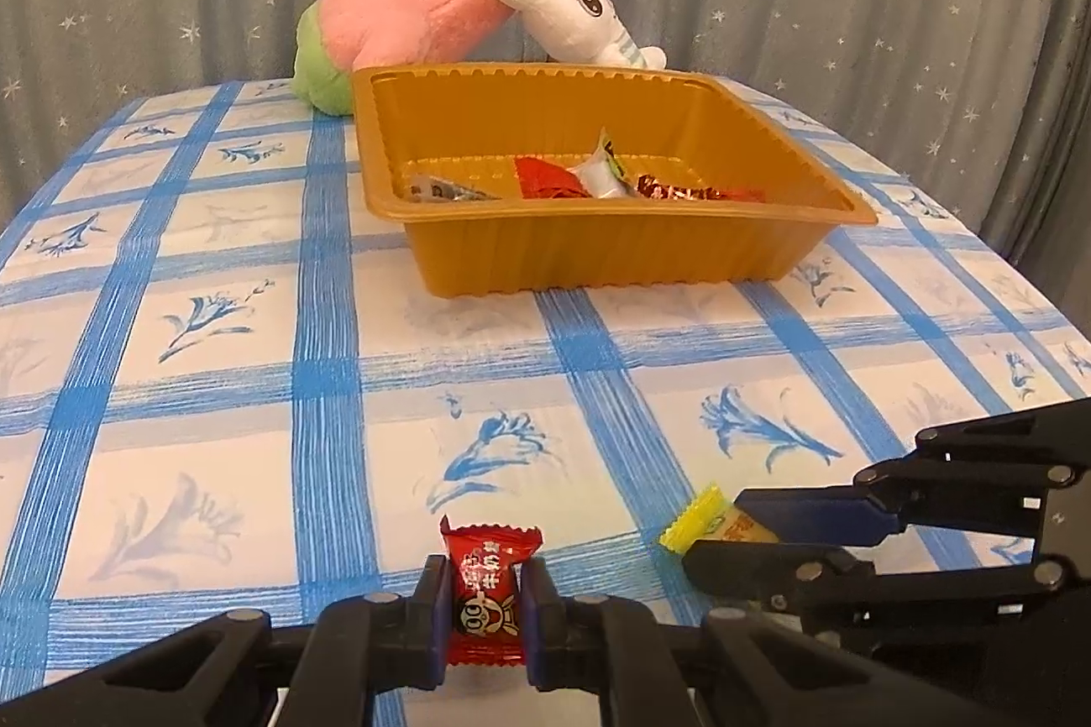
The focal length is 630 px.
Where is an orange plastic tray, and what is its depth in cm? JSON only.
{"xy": [461, 123], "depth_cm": 39.1}
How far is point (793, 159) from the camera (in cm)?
33.0
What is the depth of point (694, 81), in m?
0.40
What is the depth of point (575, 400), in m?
0.25
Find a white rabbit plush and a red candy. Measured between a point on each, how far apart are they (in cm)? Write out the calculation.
White rabbit plush: at (563, 9), depth ≈ 42.6 cm
Red candy: at (485, 551), depth ≈ 15.0 cm
Offset across the image ≈ 36.7 cm
Depth offset = 42.6 − 15.0 = 27.6 cm
Total distance = √(offset across the image² + depth offset²) = √(36.7² + 27.6²) = 45.9 cm
